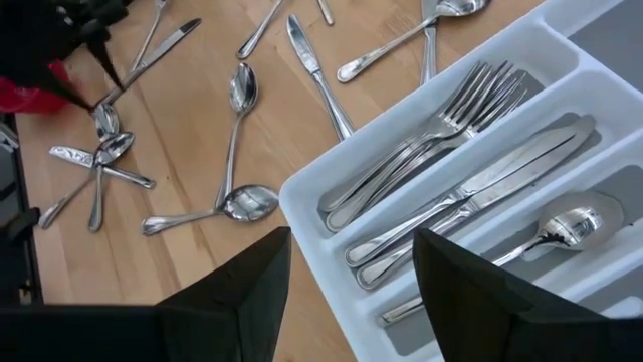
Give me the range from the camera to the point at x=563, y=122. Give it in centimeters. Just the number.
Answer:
26.4
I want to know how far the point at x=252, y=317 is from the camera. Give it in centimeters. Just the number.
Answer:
6.2
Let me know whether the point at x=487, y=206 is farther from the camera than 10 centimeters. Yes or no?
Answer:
yes
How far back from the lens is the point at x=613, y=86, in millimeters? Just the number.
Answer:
234
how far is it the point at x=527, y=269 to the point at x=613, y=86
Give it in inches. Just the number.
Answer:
5.8
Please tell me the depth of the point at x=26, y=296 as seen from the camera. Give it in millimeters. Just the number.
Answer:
407
